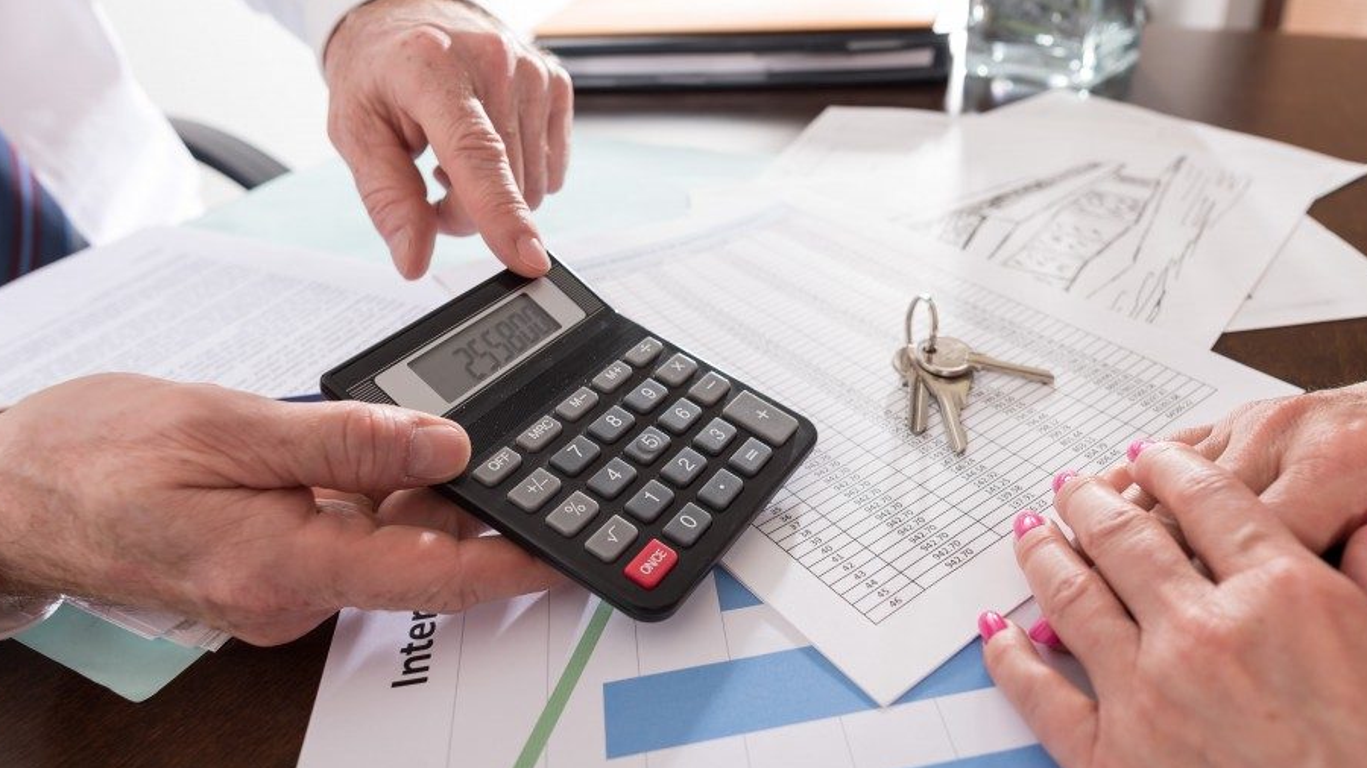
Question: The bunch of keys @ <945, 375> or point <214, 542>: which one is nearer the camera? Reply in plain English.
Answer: Point <214, 542> is the nearer one.

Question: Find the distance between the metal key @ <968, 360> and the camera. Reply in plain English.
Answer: 413 mm from the camera.

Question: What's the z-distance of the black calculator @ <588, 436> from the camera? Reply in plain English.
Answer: It's 369 mm away.

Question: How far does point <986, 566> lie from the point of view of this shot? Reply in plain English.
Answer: 341 mm.

